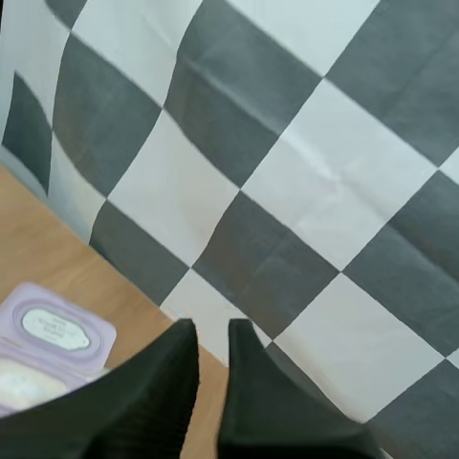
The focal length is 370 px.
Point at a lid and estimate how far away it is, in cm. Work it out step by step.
Position in the image: (67, 335)
Edge pixels: (2, 303), (108, 354)
Span in pixels = √((108 − 2)² + (354 − 303)²) = 118 px
Physical span ≈ 10.2 cm
Distance = focal length × physical span / span in pixels = 370 × 10.2 / 118 = 32.0 cm
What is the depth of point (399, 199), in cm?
33.9
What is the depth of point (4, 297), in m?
0.33
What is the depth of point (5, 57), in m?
0.47
